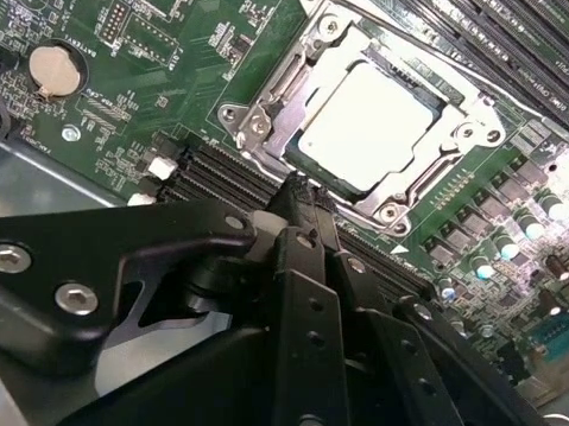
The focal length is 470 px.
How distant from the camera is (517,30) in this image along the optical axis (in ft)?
0.574

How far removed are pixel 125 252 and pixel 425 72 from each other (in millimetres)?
142

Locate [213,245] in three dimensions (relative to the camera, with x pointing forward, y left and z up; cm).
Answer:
(10.2, 1.5, -0.7)

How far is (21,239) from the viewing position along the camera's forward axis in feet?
0.244

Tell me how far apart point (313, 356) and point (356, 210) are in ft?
0.459

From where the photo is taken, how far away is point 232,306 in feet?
0.362

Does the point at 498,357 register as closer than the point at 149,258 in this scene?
No

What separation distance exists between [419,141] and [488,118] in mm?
29

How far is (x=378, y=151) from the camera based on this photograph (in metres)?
0.194

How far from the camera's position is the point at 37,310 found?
64mm

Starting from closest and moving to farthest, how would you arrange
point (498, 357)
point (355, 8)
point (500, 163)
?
point (355, 8) → point (500, 163) → point (498, 357)

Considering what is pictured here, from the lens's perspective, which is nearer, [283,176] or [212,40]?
[212,40]

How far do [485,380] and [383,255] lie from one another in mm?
129

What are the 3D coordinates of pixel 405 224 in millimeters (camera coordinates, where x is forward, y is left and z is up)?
(220, -56, -6)

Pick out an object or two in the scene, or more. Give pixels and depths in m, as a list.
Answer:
- coin battery [55, 69]: 0.182 m
- grey cpu cover [292, 80]: 0.182 m

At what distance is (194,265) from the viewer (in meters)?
0.104

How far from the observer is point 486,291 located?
23.9cm

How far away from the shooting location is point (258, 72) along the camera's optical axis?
187mm
